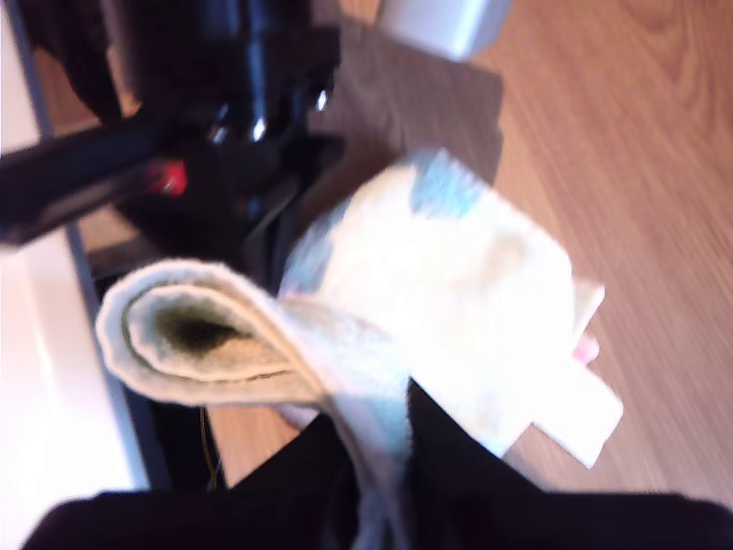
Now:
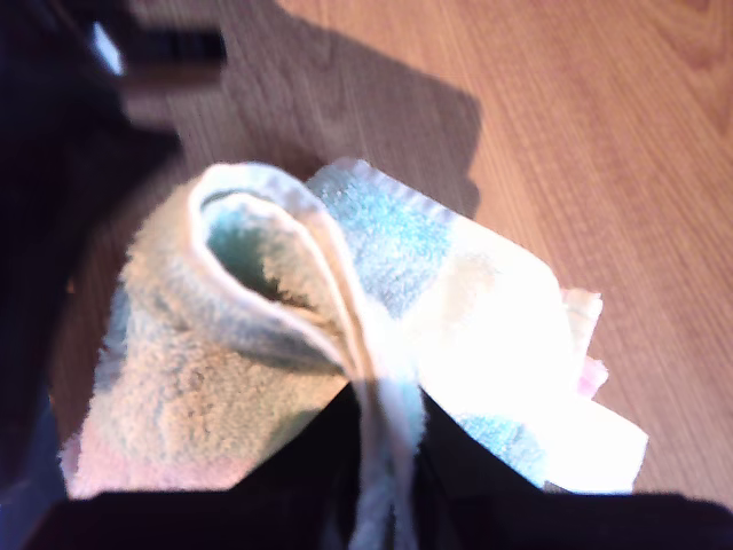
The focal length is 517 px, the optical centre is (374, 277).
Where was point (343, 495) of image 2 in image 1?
on the gripper
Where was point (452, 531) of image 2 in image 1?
on the gripper
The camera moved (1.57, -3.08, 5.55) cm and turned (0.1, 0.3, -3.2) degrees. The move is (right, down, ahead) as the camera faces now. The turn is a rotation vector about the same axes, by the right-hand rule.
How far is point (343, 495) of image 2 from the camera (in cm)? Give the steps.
Match in image 1: it moves with the camera, so can't triangulate
Depth by eye ≈ 8.6 cm
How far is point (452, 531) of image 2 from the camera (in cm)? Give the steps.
Match in image 1: it moves with the camera, so can't triangulate
Depth by eye ≈ 7.2 cm
